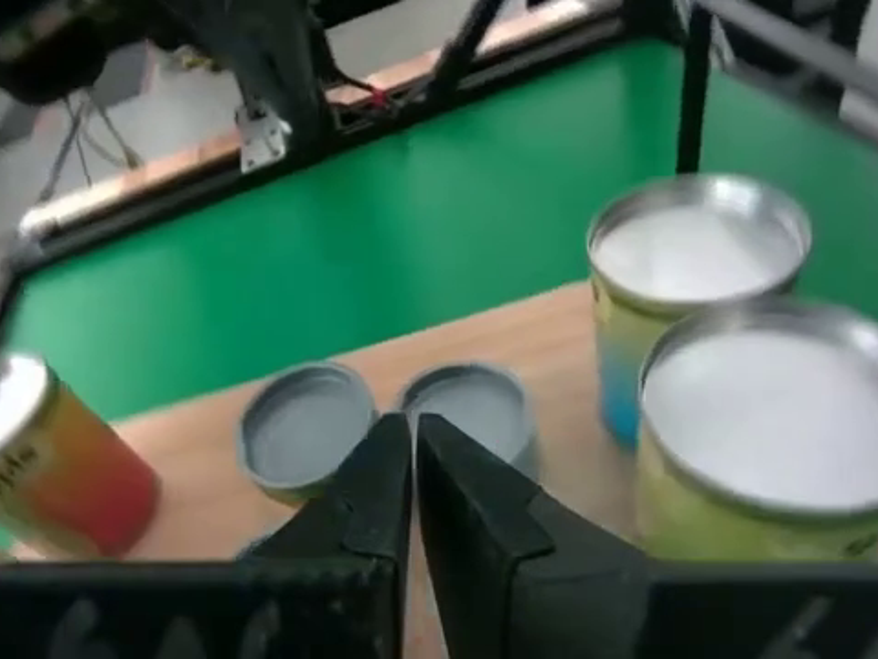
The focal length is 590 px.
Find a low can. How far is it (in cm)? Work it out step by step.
Location: (21, 454)
Edge pixels: (3, 524), (77, 400)
Apparent span = √((77 − 3)² + (524 − 400)²) = 144 px
Physical span ≈ 6.1 cm
Depth = focal length × physical span ÷ apparent span = 590 × 6.1 ÷ 144 = 25.0 cm
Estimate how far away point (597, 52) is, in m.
0.609
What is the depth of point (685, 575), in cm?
3.5
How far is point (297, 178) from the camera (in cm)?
62.1
